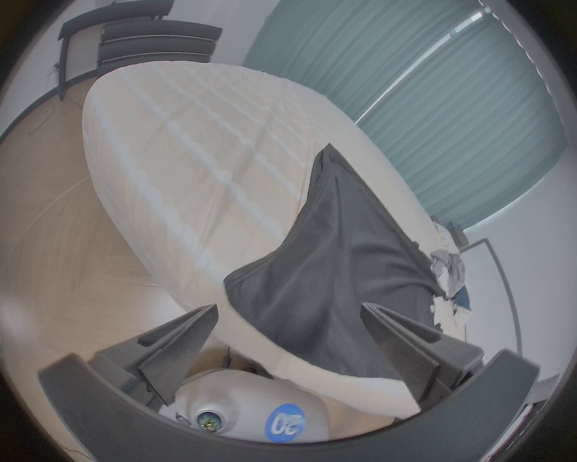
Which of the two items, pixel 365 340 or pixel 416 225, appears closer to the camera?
pixel 365 340

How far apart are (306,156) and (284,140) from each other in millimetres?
54

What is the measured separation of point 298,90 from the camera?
60.6 cm

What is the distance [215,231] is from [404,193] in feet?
3.123

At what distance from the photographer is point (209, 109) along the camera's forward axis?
0.212 meters

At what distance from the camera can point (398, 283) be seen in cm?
27.1

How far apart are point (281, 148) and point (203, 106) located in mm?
162

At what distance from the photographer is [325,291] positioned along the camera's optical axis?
0.577ft

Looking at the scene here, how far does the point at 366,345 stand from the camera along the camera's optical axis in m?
0.171

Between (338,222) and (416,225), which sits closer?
(338,222)

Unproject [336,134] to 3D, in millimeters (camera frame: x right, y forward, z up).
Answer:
(175, 496, 352)

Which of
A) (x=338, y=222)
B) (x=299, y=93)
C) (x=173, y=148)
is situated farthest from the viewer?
(x=299, y=93)

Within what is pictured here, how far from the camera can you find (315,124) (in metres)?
0.428

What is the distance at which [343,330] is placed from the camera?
16.6 cm

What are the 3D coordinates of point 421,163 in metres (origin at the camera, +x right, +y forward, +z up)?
(1.309, 1.162, 0.667)

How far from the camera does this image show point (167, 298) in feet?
1.290

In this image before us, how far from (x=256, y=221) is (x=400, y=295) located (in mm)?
319

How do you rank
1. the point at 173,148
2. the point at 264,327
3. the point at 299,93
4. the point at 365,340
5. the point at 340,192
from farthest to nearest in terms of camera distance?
1. the point at 299,93
2. the point at 340,192
3. the point at 365,340
4. the point at 173,148
5. the point at 264,327

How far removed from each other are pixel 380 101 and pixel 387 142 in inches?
15.73

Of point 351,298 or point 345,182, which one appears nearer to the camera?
point 351,298

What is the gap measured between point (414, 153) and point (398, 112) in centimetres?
42.9

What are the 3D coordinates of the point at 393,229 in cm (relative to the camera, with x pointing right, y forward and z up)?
(26.8, 35.1, 0.4)

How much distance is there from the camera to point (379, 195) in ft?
1.416
